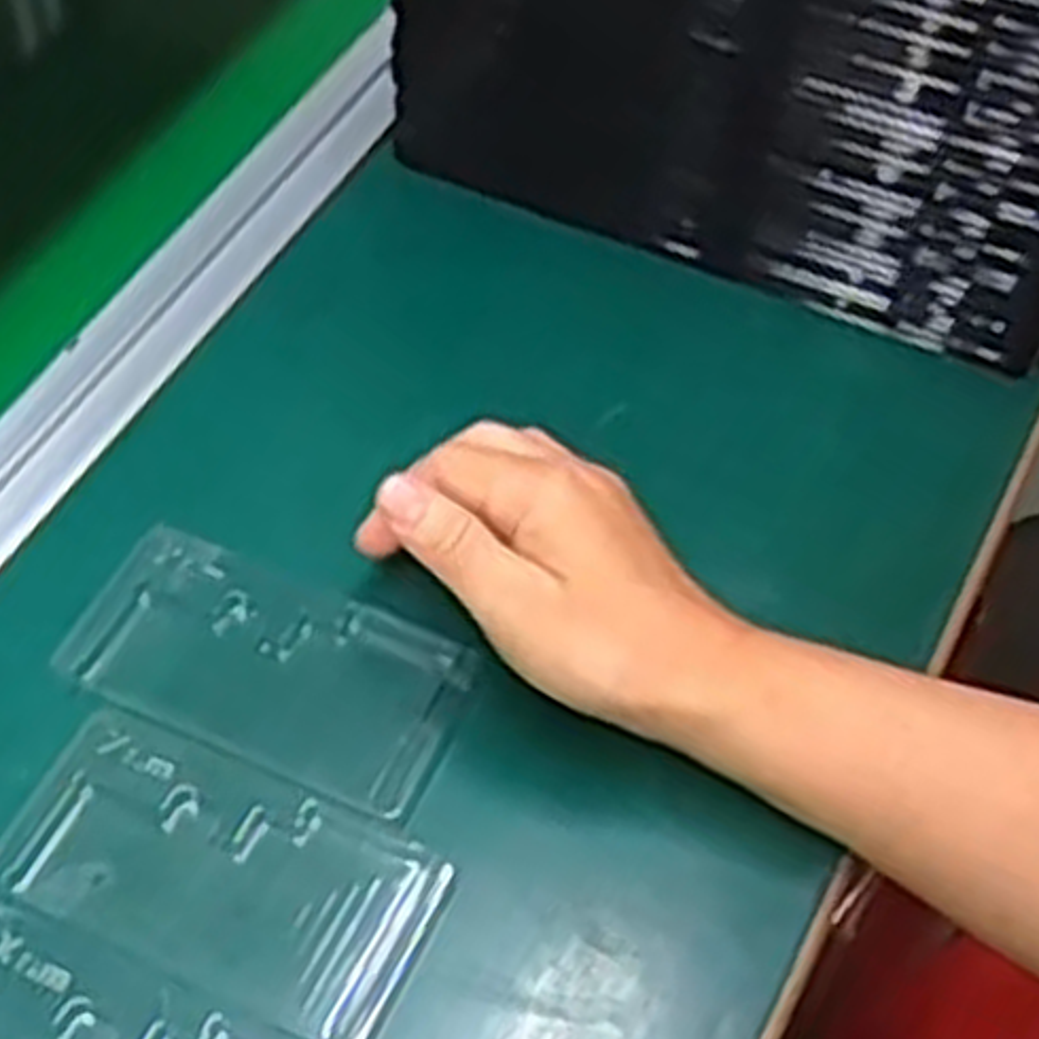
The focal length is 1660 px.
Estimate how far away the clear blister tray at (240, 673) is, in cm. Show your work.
Edge pixels: (102, 589), (448, 746)
Actual size ≈ 12.6 cm
Apparent size = √((448 − 102)² + (746 − 589)²) = 380 px
Depth = focal length × actual size ÷ apparent size = 1660 × 12.6 ÷ 380 = 55.0 cm
